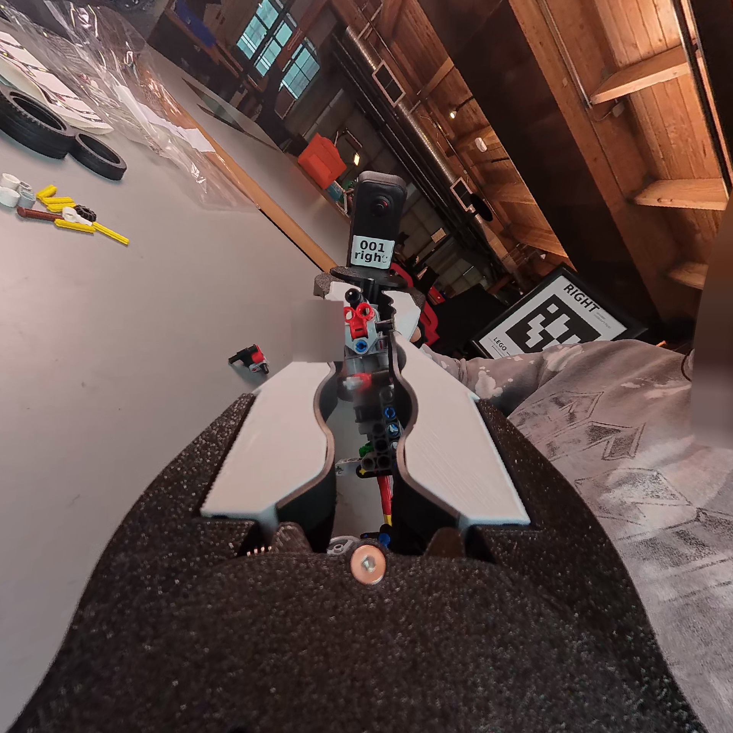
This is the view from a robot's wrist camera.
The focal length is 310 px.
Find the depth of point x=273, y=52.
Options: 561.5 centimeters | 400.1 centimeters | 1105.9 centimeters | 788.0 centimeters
400.1 centimeters

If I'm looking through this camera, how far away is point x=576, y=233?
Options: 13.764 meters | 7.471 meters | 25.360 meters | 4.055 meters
4.055 meters

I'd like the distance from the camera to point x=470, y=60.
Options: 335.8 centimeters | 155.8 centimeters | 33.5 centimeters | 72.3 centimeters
335.8 centimeters

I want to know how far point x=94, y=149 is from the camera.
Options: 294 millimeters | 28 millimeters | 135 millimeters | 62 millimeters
294 millimeters

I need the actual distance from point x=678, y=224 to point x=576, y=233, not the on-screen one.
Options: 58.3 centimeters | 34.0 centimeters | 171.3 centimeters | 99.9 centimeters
99.9 centimeters

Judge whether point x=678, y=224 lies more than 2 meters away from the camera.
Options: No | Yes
Yes

